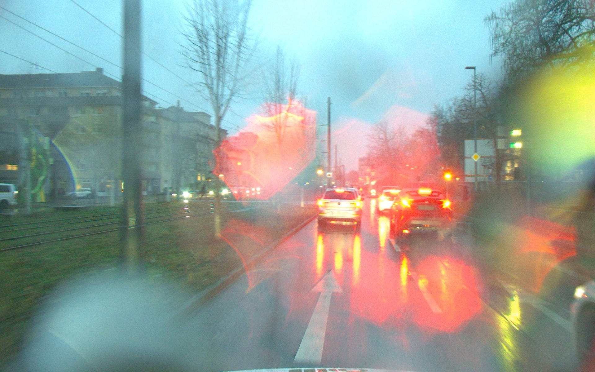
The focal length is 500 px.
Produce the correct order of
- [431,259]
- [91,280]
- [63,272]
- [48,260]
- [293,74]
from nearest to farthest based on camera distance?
[91,280], [63,272], [48,260], [431,259], [293,74]

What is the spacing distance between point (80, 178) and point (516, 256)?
82.3 metres

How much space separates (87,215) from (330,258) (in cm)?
1300

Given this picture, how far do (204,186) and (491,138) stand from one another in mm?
33519

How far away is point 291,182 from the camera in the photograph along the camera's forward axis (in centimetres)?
4869

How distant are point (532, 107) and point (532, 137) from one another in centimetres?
129

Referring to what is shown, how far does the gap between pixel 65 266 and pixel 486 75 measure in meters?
19.9

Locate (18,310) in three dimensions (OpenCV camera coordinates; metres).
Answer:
(-3.13, 1.34, 5.50)

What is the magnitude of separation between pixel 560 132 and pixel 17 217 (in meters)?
25.3

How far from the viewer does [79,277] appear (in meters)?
7.52

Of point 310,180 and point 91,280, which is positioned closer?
point 91,280

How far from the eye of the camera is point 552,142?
2261 centimetres

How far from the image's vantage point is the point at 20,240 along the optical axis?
1286 cm

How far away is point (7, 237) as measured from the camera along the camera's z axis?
13.8 metres

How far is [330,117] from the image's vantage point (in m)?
49.4

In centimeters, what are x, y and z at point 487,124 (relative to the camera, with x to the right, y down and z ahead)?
(871, -263, 2349)

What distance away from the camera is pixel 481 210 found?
2728 cm

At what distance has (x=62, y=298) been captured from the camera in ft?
20.6

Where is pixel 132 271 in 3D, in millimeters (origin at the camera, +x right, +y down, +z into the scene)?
(-2521, 1251, 7441)

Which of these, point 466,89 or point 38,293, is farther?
point 466,89

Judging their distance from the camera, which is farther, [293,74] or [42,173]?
[42,173]

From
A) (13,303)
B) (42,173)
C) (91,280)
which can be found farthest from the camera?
(42,173)

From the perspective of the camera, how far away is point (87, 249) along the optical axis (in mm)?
11166
